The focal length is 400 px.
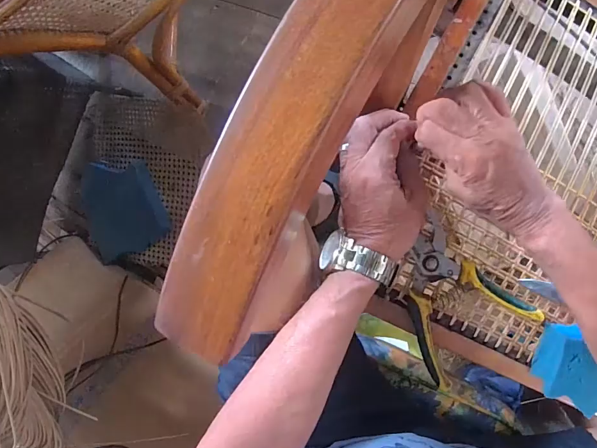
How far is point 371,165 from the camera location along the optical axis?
12.72 inches

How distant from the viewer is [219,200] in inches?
5.43

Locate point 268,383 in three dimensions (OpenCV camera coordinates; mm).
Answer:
(-28, 127, 302)

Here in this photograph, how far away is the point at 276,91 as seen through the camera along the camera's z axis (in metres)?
0.131

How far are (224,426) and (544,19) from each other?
0.509 metres

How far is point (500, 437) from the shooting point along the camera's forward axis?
435 millimetres

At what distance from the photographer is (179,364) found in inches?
33.83

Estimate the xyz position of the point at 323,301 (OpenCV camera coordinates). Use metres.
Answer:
(0.021, 0.066, 0.330)

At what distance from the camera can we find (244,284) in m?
0.139

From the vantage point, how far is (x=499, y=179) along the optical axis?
282mm

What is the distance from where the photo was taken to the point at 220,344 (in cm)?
14.3

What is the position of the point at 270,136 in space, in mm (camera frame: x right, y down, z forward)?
(-10, -30, 132)

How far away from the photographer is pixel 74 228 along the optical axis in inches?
40.20
